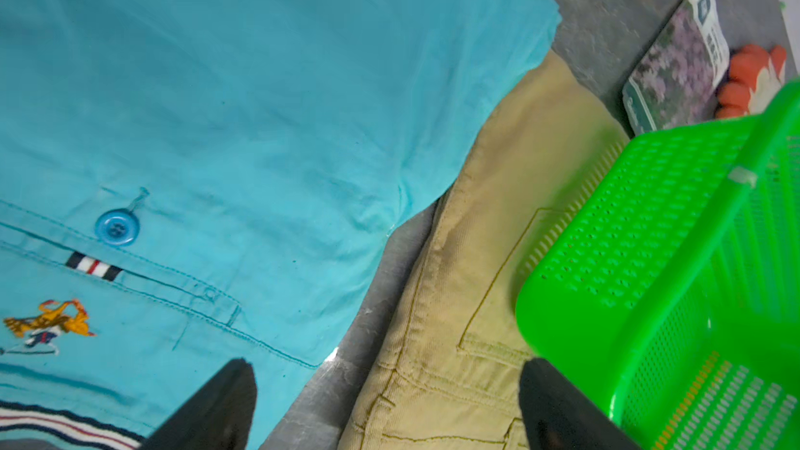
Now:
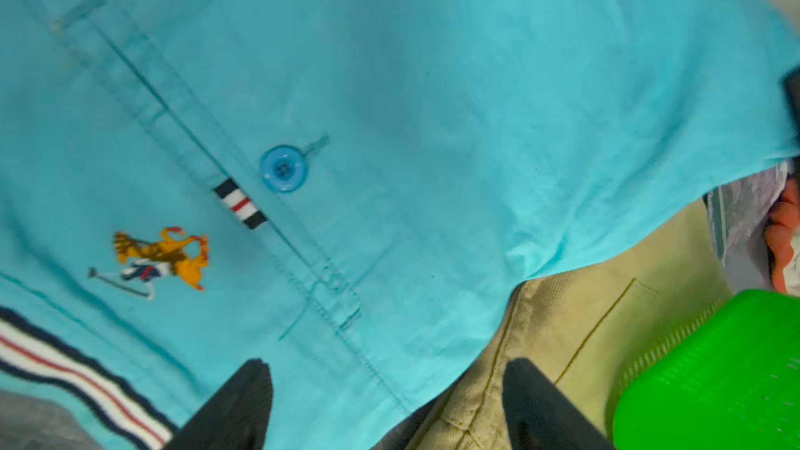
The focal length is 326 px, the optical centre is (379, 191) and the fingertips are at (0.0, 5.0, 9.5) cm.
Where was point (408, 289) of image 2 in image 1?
[274, 278]
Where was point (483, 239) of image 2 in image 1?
[327, 216]
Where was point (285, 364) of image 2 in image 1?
[186, 365]
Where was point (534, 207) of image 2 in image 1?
[368, 173]
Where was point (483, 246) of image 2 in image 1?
[330, 221]
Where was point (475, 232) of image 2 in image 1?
[318, 213]
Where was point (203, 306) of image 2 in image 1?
[101, 345]
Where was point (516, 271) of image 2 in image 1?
[374, 228]
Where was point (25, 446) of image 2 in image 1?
out of view
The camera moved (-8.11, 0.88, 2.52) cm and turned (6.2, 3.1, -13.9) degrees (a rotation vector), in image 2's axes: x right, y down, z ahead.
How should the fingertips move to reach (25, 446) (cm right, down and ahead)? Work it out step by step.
Match in image 1: out of view, so can't triangulate
Estimated depth ≈ 12.5 cm
Right of the camera ≈ -13.6 cm
Down from the camera ≈ 9.2 cm
Offset = (right, down, depth) - fingertips = (-13.6, 9.2, 12.5) - (0.0, 5.0, 9.5) = (-13.6, 4.2, 3.0) cm
Would the fingertips close on that exact spot? no
